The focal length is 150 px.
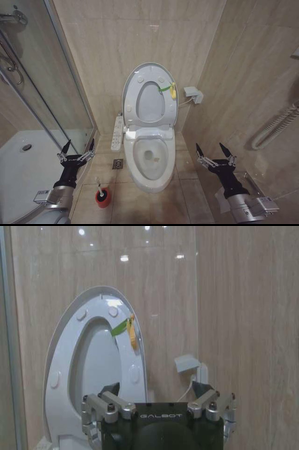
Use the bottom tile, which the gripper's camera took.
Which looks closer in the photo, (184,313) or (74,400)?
(74,400)

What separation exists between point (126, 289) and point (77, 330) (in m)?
0.381

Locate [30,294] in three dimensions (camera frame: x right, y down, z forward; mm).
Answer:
(-724, -202, 884)

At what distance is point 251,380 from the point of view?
0.470 meters

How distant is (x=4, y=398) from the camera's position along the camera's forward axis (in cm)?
83.4

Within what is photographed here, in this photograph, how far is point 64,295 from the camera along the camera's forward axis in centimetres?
88.9

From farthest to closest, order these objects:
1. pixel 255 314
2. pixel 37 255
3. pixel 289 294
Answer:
pixel 37 255 → pixel 255 314 → pixel 289 294

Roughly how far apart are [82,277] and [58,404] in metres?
0.577

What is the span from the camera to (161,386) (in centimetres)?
88.4

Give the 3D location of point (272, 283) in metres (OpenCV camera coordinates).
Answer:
(0.298, -0.104, 0.365)

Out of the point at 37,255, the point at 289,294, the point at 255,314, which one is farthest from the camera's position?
the point at 37,255

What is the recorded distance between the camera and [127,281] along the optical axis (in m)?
0.889

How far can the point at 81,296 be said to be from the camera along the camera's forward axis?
0.654 metres

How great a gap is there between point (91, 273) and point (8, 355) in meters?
0.597

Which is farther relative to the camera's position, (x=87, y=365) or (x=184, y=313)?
(x=184, y=313)

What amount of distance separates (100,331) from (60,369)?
189 millimetres

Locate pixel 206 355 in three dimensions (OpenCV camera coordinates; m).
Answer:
(0.303, 0.067, 0.825)

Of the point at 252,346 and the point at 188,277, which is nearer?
the point at 252,346

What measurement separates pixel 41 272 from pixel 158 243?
71.1cm

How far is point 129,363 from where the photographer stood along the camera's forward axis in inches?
21.64

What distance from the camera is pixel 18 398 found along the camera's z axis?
88.8 cm

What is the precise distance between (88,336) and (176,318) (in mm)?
497

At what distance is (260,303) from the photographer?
413mm
